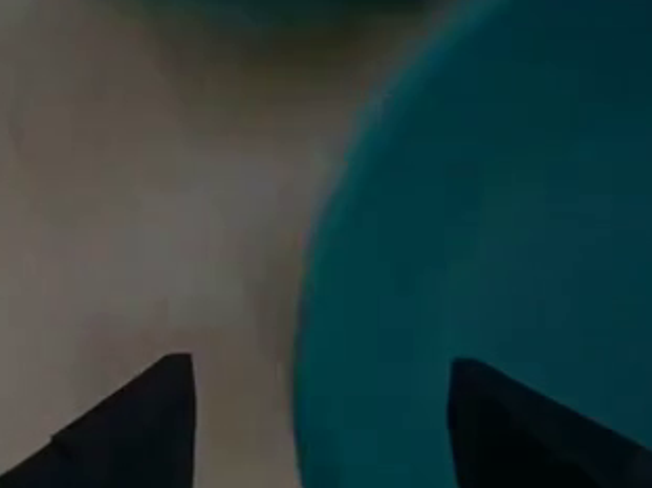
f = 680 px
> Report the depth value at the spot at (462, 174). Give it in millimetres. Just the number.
145
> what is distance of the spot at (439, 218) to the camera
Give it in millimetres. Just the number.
147
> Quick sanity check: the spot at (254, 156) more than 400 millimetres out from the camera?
nope
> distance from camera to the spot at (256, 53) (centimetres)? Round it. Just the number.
17
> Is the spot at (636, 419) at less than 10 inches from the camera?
yep
